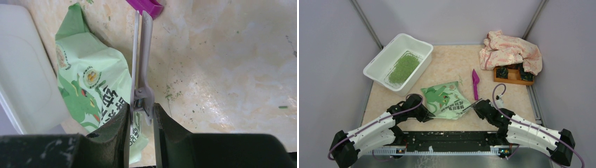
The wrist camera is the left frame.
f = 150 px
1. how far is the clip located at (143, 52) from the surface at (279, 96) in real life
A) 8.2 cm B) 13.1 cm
B)
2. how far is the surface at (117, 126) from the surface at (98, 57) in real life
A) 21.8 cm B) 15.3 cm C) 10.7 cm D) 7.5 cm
B)
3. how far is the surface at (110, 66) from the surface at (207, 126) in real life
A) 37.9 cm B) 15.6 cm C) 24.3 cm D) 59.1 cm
B)
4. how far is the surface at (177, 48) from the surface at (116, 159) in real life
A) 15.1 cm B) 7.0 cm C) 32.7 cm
A)
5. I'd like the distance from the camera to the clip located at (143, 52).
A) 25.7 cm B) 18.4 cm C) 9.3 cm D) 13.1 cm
D)
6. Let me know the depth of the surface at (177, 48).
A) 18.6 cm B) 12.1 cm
A)
